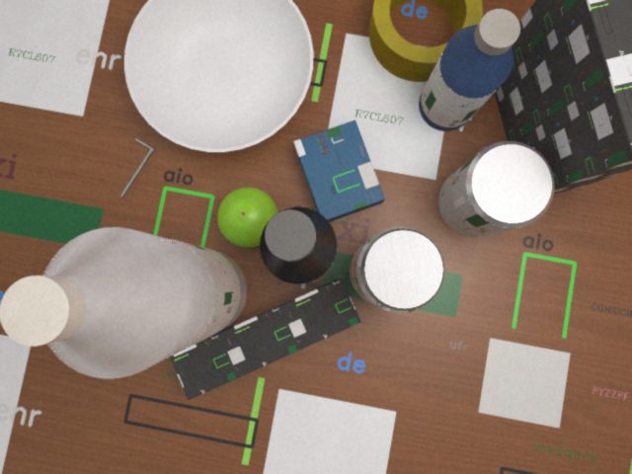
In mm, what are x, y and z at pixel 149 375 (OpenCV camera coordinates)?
(-172, 143, 520)

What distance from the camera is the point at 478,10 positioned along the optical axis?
1.629ft

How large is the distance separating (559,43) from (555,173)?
0.111m

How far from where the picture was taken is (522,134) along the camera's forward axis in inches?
19.47

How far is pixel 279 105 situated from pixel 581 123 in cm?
28.1

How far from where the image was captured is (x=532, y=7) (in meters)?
0.421

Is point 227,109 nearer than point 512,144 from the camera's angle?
No

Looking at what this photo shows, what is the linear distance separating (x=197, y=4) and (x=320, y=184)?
0.756 feet

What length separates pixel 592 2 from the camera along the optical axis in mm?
349

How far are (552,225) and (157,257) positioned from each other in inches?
16.29

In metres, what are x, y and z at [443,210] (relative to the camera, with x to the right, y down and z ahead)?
(0.129, -0.026, 0.510)

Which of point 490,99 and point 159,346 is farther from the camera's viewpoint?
point 490,99

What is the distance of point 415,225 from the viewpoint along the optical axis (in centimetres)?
52.8

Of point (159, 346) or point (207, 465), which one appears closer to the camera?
point (159, 346)

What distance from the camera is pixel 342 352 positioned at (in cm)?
51.9

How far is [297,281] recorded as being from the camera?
1.257 feet

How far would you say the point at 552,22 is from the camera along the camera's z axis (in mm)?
398
